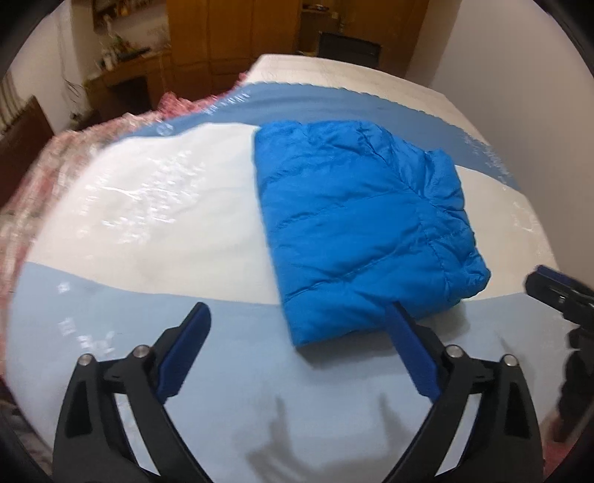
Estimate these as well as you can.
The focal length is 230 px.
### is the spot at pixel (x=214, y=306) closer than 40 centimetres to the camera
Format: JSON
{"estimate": true}

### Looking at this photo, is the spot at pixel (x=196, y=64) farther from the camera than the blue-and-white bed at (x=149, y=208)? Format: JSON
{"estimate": true}

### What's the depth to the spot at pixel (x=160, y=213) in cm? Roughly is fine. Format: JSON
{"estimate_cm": 29}

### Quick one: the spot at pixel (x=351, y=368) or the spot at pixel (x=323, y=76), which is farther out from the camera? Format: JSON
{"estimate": "spot at pixel (x=323, y=76)"}

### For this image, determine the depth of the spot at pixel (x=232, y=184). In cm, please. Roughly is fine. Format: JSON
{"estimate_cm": 32}

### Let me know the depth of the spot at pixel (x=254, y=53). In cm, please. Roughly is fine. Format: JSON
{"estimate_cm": 142}

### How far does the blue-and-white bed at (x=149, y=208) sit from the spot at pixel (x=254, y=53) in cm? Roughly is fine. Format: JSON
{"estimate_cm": 194}

